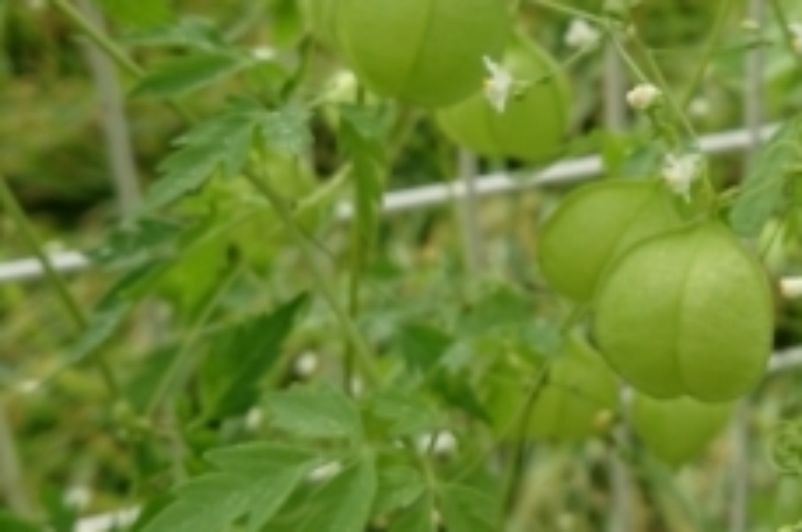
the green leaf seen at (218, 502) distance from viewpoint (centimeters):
38.3
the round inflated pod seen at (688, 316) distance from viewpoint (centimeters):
36.9
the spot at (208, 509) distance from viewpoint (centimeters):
38.2
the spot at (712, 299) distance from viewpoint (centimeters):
36.8
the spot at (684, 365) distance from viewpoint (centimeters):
37.1
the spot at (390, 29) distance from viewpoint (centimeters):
39.7
